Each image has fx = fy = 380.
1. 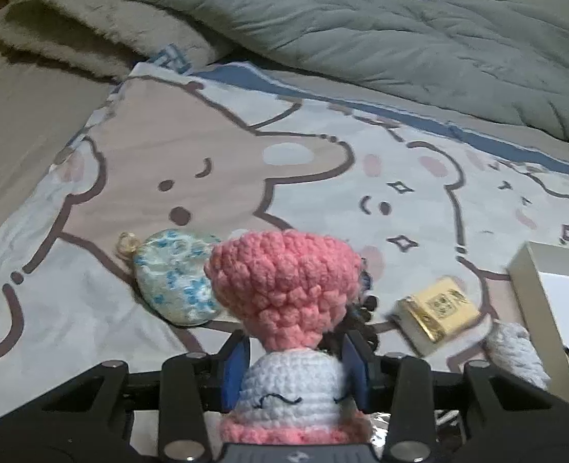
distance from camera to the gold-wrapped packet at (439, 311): 32.9 cm.
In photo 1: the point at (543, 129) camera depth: 77.6 cm.
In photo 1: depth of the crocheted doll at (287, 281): 13.3 cm.
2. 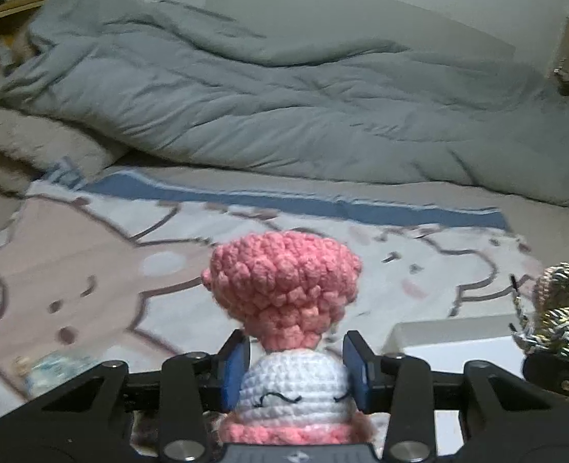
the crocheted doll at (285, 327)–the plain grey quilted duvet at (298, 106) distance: 79.1 cm.
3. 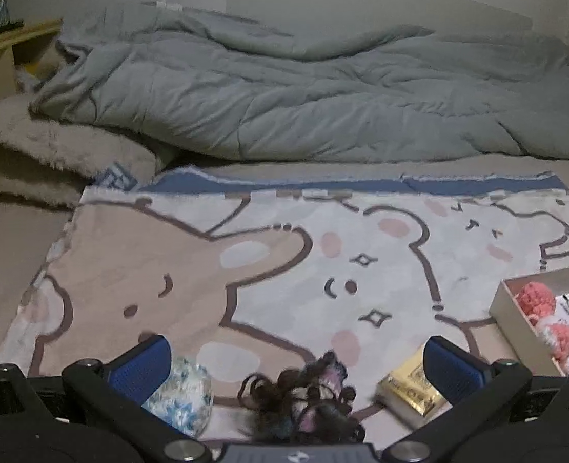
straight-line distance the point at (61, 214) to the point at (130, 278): 25.7 cm.
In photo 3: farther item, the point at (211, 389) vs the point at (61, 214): The point at (61, 214).
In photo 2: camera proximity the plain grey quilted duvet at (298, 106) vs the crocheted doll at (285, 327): The crocheted doll.
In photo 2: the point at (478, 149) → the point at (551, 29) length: 92.4 cm.
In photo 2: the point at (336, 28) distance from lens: 114.5 cm.
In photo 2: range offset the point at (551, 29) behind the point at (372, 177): 30.3 cm.
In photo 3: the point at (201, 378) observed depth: 31.4 cm.
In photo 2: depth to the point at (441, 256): 63.8 cm.
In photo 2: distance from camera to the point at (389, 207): 74.8 cm.
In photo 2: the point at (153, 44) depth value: 80.0 cm.
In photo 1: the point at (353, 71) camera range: 70.6 cm.
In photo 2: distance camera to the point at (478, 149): 88.4 cm.
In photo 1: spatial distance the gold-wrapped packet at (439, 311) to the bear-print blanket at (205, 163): 31.9 cm.
